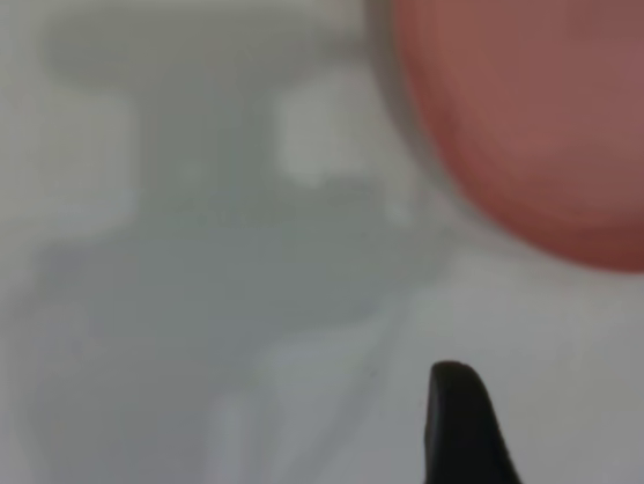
Prompt: How much distance separates the camera from the surface at (44,343)? Answer in cm. Digits only.
Response: 26.2

Prompt: What's the front-to-back distance from the surface at (80,0) to the surface at (599,461), relative to the camera? Answer in cm. Digits only.
Response: 6.4

Prompt: So how far is the surface at (44,343) from the surface at (165,65)? Answer in cm. Digits only.
Response: 11.1

Prompt: Report the depth value at the surface at (165,65). Answer in cm. Digits only.
Response: 25.4

Prompt: From the camera, how far is the surface at (389,191)? Answer in cm. Digits only.
Response: 27.4

